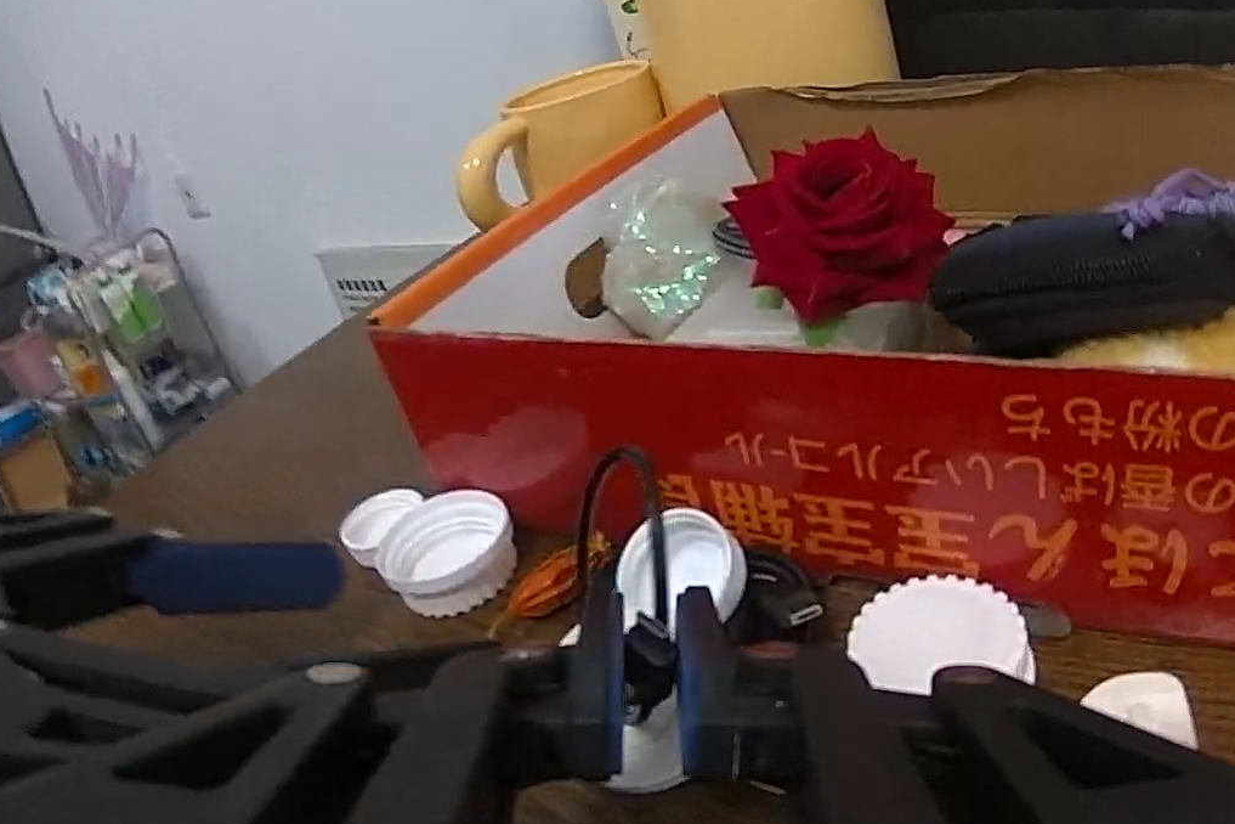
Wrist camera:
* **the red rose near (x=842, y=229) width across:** 5.1 centimetres.
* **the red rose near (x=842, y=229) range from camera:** 22.4 centimetres.
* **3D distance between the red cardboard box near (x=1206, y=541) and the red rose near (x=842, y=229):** 11.8 centimetres.
